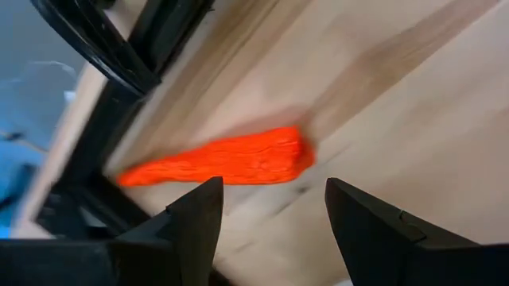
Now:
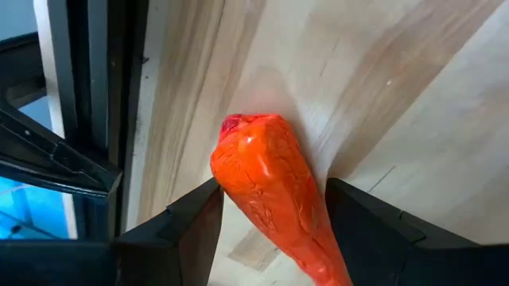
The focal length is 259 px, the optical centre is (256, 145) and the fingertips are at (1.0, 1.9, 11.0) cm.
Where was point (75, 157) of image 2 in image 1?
[130, 60]
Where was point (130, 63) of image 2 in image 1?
[204, 6]
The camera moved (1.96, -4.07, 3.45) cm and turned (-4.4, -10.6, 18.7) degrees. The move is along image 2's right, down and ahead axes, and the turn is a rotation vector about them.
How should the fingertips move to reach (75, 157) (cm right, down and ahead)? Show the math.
Same point in image 1: (130, 60)
Lens distortion: small
Without the rotation = (130, 60) rotated by (4.4, 10.6, -18.7) degrees = (160, 81)
Disparity in x = 160 - 75 = 85 px
Pixels from centre = 160 - 256 = -96 px
Depth = (focal length * move right - pixels from centre * move ahead) / disparity = (259 * 1.96 - (-96) * 3.45) / 85 = (507.64 - (-331.2)) / 85 = 838.84 / 85 = 9.9 cm
Right of the camera = (x - centre x) * depth / focal length = (75 - 256) * 9.9 / 259 = -6.9 cm
Down from the camera = (y - centre y) * depth / focal length = (157 - 145) * 9.9 / 259 = 0.5 cm
From the fingertips = (right, down, depth) - fingertips = (-6.9, 0.5, 9.9) - (1.0, 1.9, 11.0) = (-7.9, -1.4, -1.1) cm
Between the fingers? no
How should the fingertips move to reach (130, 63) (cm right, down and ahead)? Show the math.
Same point in image 1: (204, 6)
Lens distortion: small
Without the rotation = (204, 6) rotated by (4.4, 10.6, -18.7) degrees = (206, 2)
Disparity in x = 206 - 130 = 76 px
Pixels from centre = 206 - 256 = -50 px
Depth = (focal length * move right - pixels from centre * move ahead) / disparity = (259 * 1.96 - (-50) * 3.45) / 76 = (507.64 - (-172.5)) / 76 = 680.14 / 76 = 8.9 cm
Right of the camera = (x - centre x) * depth / focal length = (130 - 256) * 8.9 / 259 = -4.3 cm
Down from the camera = (y - centre y) * depth / focal length = (63 - 145) * 8.9 / 259 = -2.8 cm
From the fingertips = (right, down, depth) - fingertips = (-4.3, -2.8, 8.9) - (1.0, 1.9, 11.0) = (-5.3, -4.7, -2.1) cm
Between the fingers? no
